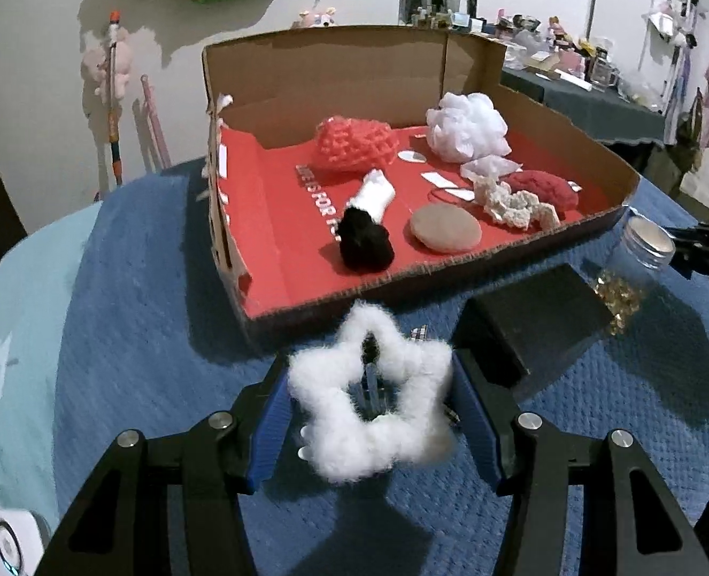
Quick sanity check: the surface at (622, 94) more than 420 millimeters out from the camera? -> Yep.
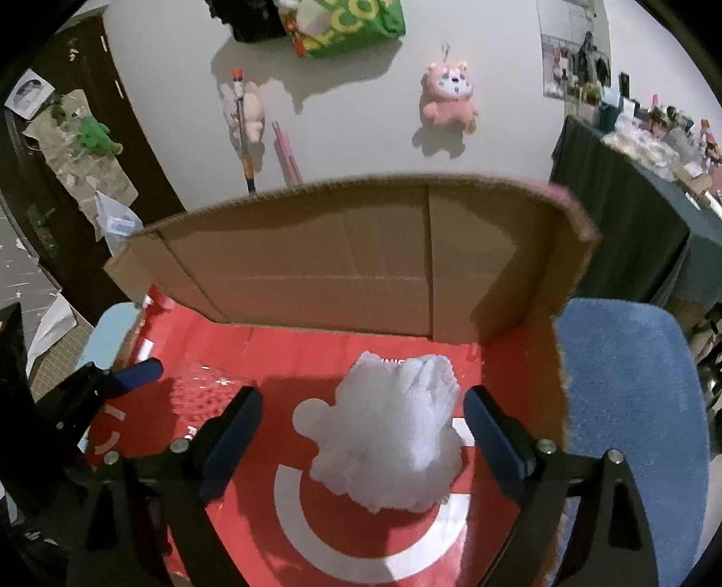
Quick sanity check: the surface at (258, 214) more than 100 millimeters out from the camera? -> Yep.
